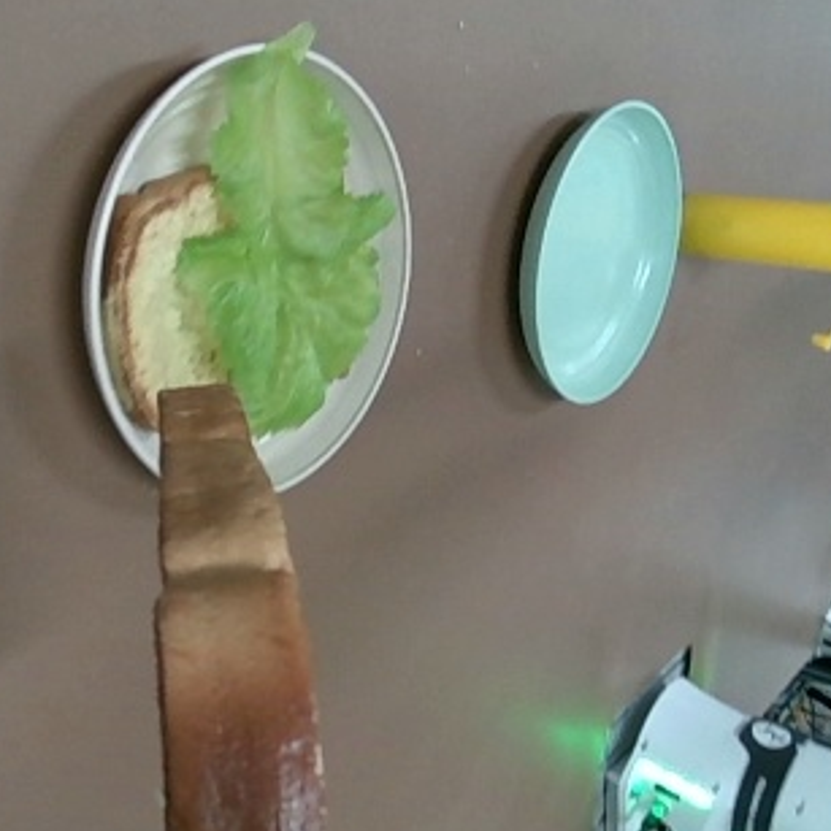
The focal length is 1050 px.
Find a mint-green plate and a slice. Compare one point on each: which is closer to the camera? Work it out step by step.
Mint-green plate: at (607, 215), depth ≈ 73.8 cm
Slice: at (161, 347), depth ≈ 43.4 cm
Compare the depths: 43.4 < 73.8
Closer to the camera: slice
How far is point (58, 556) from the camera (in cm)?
45.1
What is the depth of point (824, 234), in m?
0.764
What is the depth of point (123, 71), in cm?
41.2
